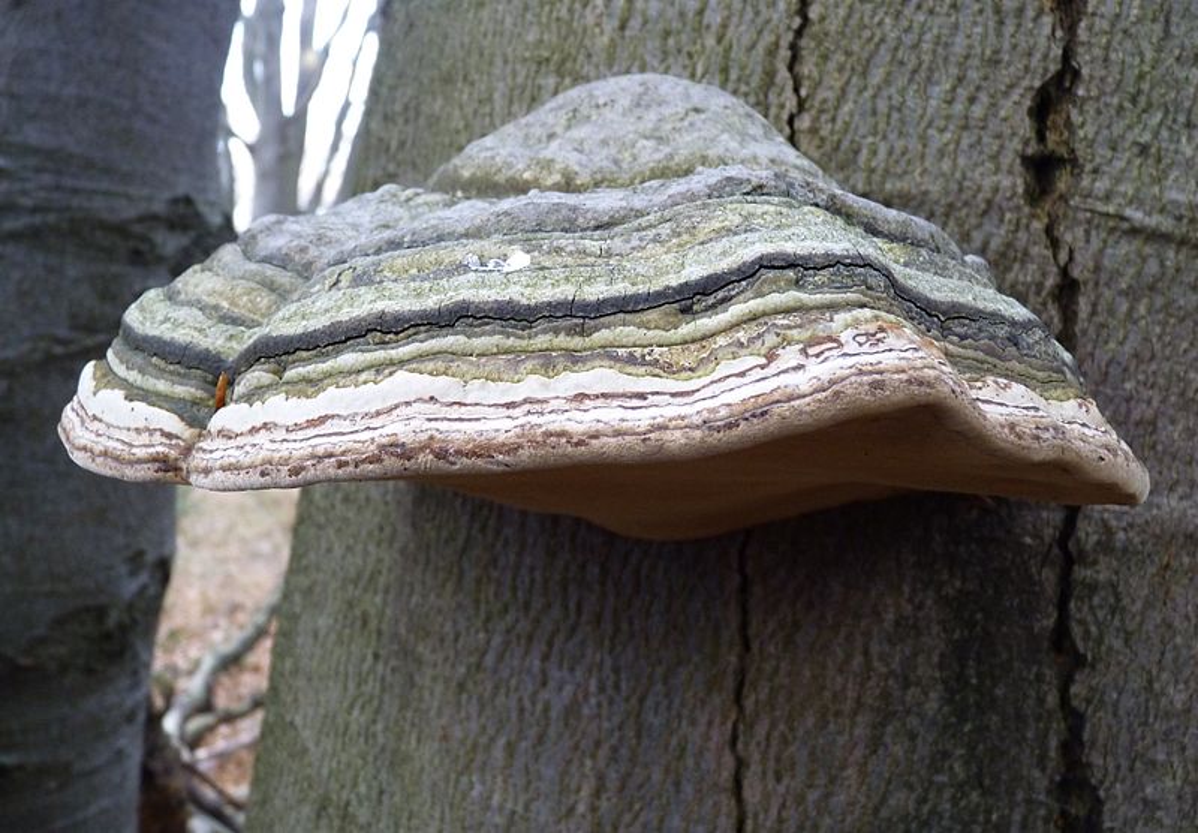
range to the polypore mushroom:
36.1 cm
